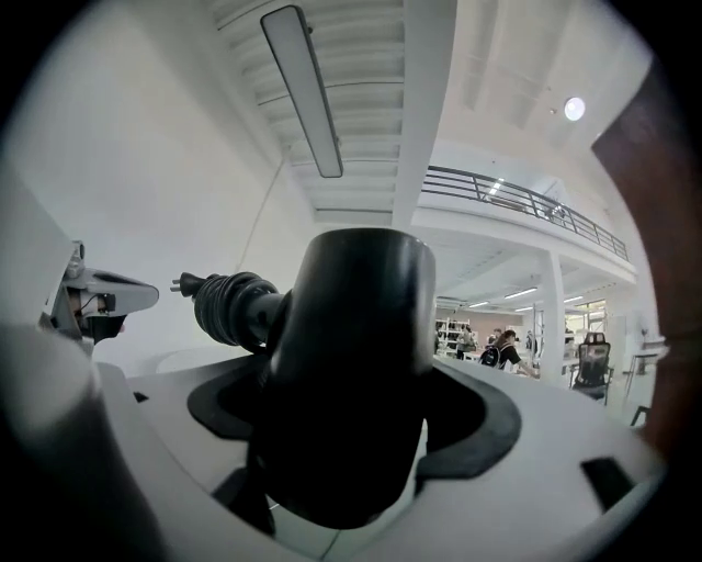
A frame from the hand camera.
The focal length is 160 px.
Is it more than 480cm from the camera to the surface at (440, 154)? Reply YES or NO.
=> NO
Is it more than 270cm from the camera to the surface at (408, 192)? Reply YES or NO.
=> NO
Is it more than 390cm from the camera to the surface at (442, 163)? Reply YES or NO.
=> NO
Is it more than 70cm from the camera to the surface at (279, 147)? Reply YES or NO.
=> YES
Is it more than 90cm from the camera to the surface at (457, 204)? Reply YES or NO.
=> YES
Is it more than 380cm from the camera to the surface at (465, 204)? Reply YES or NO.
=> NO
